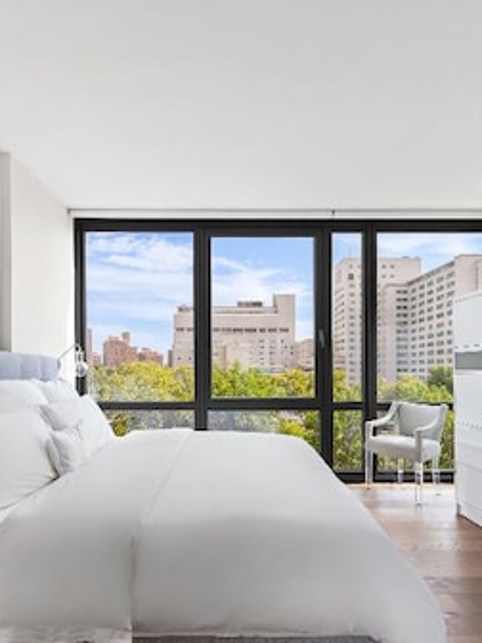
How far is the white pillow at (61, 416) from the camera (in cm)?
322.9
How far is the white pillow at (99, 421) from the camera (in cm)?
359.4
